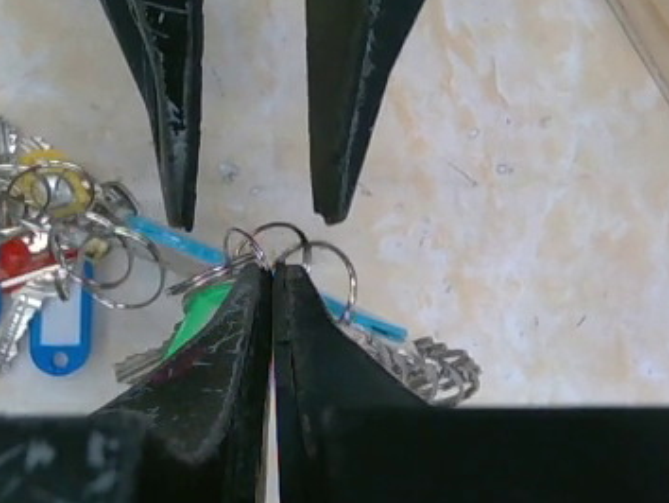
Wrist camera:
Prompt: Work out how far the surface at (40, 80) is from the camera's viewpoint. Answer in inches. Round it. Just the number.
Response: 11

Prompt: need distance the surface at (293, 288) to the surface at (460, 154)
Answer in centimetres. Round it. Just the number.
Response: 25

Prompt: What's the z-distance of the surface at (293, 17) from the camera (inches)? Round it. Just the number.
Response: 13

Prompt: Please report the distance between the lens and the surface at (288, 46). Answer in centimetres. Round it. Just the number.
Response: 32

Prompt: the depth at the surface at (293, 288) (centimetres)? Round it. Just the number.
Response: 13

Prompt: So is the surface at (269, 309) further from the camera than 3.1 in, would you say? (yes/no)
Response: yes

